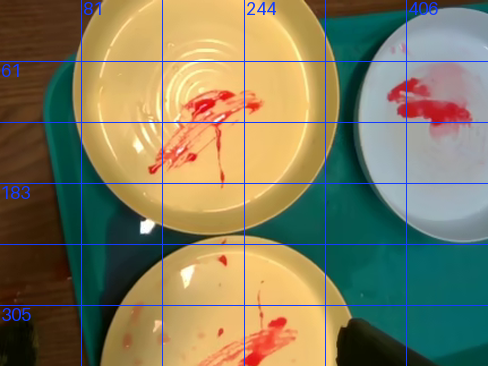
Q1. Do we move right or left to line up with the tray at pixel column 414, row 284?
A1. right

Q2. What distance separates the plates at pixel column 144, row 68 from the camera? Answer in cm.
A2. 25.3

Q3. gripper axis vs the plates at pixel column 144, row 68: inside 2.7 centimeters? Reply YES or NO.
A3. NO.

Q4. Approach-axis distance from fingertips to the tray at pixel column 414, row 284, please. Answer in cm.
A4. 17.6

